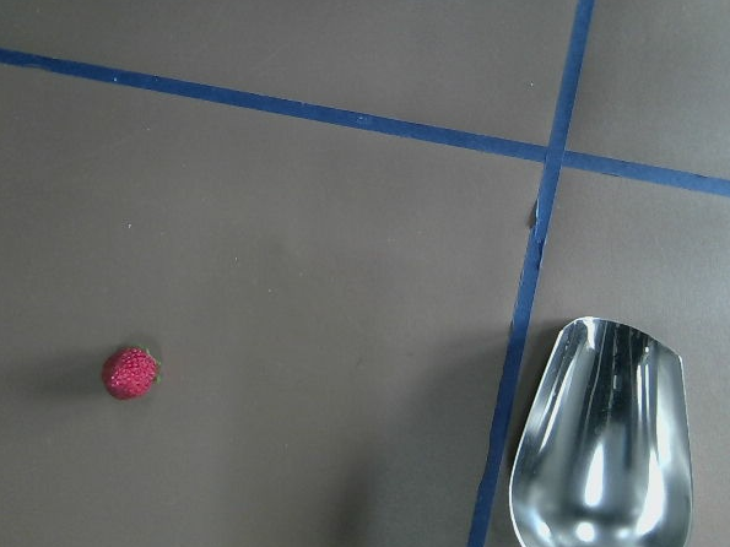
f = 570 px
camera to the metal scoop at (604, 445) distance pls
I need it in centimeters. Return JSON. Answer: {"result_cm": 32.6}
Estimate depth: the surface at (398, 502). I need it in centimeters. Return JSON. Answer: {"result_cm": 35.6}
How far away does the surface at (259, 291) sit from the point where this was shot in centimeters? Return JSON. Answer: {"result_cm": 36.5}
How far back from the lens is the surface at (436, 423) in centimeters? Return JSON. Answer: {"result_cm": 35.5}
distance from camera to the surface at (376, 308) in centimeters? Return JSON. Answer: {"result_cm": 35.9}
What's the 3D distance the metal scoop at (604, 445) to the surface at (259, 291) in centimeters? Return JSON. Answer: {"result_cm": 22.6}
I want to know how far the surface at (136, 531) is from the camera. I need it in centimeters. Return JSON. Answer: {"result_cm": 36.8}
